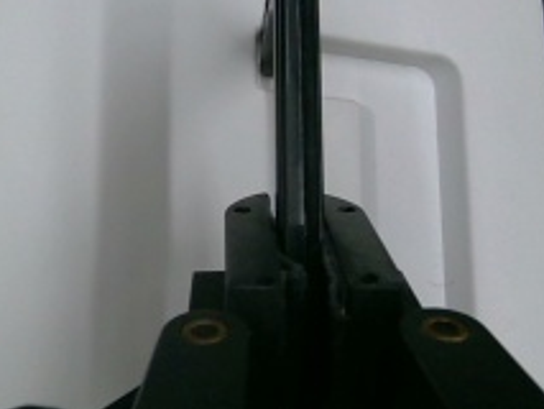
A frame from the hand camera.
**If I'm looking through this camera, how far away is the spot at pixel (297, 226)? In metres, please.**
around 0.091 m

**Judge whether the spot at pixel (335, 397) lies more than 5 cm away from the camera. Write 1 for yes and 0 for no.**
1

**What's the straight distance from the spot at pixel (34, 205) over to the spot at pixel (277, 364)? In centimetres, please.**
around 11.3 cm

